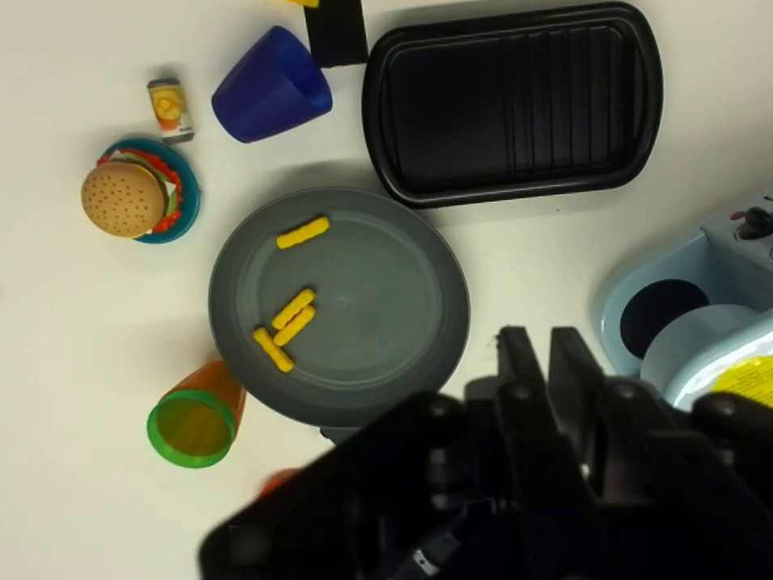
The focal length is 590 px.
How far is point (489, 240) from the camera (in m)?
0.578
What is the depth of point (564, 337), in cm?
16.4
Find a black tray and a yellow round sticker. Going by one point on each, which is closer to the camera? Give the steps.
Black tray: at (514, 99), depth ~ 52.7 cm
Yellow round sticker: at (765, 379), depth ~ 39.4 cm
Depths: 39.4 < 52.7
Closer: yellow round sticker
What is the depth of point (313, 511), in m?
0.092
